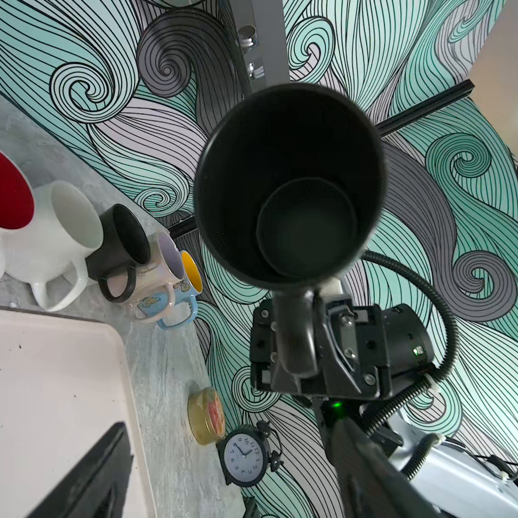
**Question:** To centre the big white ceramic mug at (62, 234) in a zoomed-in view, which direction should the view window pan, right or left?
**Answer:** left

**Question:** Would a gripper entering from the left border of the photo reach the matte black ceramic mug at (123, 252) sooner than one entering from the right border?
**Answer:** yes

